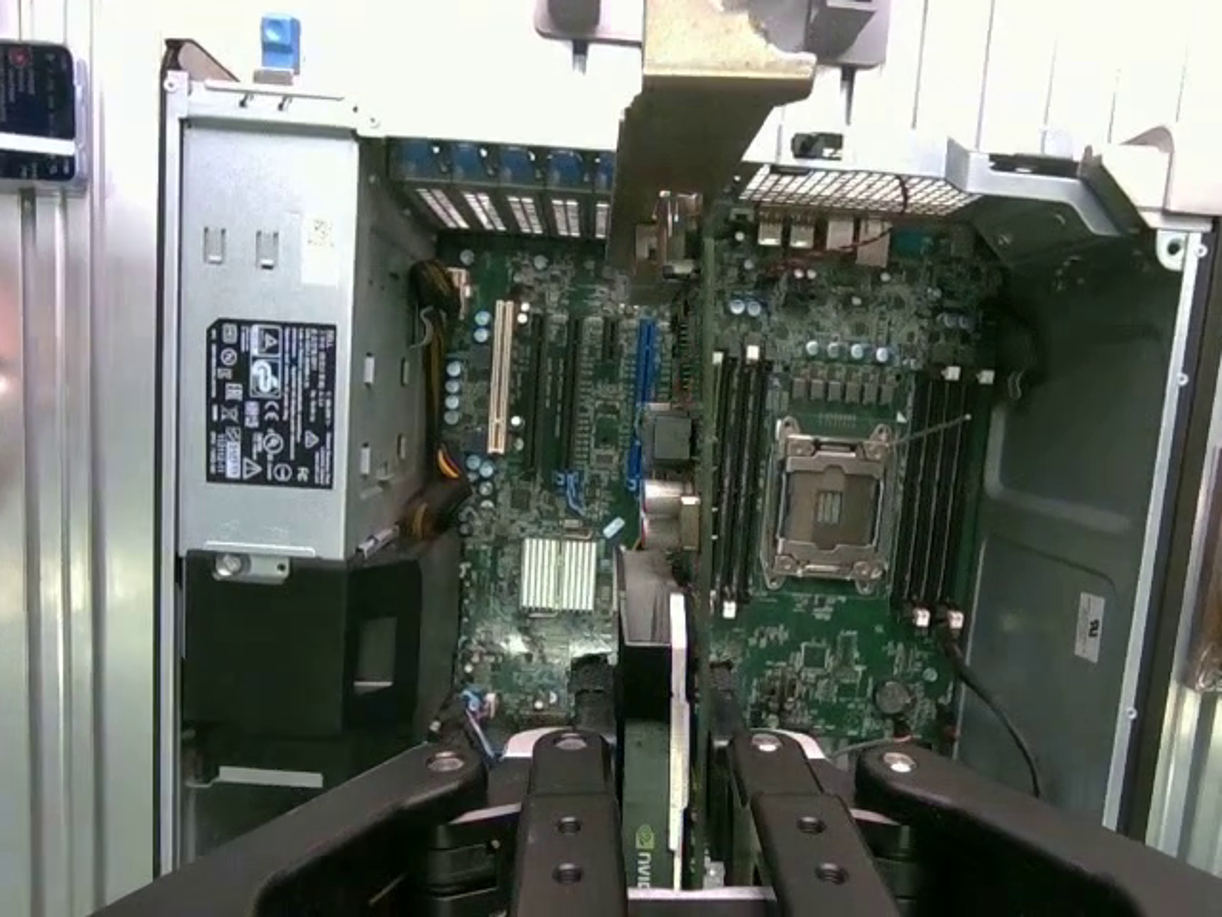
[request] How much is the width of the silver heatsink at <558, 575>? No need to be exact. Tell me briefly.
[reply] The silver heatsink at <558, 575>: about 4 centimetres.
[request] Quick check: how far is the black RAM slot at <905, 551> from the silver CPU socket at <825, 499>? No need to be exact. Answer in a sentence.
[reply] It comes to 6 centimetres.
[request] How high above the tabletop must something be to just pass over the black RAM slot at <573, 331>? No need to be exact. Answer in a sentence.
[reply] Its top is 2 centimetres up.
